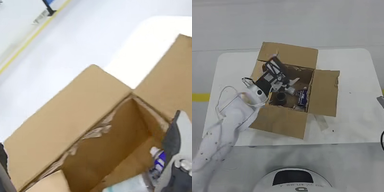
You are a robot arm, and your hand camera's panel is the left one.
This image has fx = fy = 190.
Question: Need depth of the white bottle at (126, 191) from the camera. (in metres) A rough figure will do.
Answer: 0.35 metres, roughly.

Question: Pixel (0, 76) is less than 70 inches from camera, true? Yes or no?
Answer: No

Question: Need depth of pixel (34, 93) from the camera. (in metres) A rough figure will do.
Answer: Around 1.92 metres.

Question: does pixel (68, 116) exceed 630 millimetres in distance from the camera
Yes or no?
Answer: No

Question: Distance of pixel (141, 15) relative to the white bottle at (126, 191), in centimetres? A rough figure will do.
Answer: Just about 188 centimetres.

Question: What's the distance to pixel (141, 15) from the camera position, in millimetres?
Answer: Around 1904 millimetres.

